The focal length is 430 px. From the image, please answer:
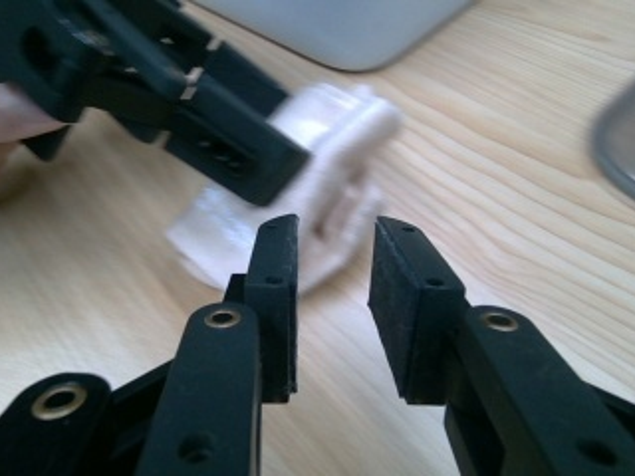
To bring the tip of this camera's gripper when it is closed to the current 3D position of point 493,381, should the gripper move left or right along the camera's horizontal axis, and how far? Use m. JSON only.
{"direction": "right", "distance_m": 0.019}

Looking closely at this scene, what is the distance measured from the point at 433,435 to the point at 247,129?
0.106 metres

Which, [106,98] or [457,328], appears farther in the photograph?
[106,98]

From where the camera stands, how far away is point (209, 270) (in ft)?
0.470

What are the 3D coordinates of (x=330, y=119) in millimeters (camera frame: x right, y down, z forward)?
(4, -42, 155)

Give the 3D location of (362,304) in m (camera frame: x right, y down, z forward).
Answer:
(0.016, 0.024, 0.155)

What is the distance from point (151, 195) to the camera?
186 mm

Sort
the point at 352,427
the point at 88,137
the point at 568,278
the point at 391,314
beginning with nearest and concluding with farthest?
the point at 391,314, the point at 352,427, the point at 568,278, the point at 88,137

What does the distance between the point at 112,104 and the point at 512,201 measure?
0.152 metres

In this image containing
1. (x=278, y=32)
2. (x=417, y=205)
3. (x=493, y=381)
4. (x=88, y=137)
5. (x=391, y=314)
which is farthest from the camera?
(x=278, y=32)

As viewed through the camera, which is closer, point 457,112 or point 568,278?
point 568,278

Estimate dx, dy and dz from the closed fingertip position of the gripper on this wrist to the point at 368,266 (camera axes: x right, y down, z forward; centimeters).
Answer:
(1.4, 0.2, 5.0)

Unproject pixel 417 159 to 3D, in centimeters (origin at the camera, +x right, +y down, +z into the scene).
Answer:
(4.4, -3.5, 19.3)

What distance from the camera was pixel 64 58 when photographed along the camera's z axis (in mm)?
94

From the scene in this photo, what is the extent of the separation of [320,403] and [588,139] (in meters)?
0.167

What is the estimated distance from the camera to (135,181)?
0.191m

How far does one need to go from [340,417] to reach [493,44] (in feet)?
0.705

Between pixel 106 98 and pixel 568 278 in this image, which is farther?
pixel 568 278

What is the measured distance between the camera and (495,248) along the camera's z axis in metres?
0.166

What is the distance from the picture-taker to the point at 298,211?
14.2 cm

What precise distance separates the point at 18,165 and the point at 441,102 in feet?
0.678

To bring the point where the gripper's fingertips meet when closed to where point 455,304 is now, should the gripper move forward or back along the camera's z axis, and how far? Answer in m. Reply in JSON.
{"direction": "back", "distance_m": 0.038}

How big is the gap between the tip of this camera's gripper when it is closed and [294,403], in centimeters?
5.1

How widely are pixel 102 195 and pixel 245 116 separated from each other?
0.101 metres

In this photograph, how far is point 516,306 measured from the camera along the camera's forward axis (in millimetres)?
152

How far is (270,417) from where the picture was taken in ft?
0.438

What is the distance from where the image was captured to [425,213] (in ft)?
0.580
